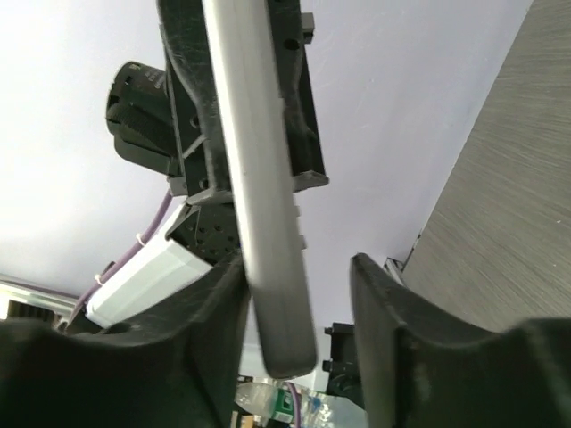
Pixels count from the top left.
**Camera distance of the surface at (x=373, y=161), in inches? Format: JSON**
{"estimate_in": 28.2}

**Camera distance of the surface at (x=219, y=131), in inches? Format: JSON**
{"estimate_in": 4.9}

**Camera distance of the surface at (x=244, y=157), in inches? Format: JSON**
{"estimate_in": 4.2}

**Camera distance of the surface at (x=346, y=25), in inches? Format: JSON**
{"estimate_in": 25.1}

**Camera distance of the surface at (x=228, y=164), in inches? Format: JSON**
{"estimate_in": 4.6}

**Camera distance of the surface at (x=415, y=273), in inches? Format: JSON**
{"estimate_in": 25.0}

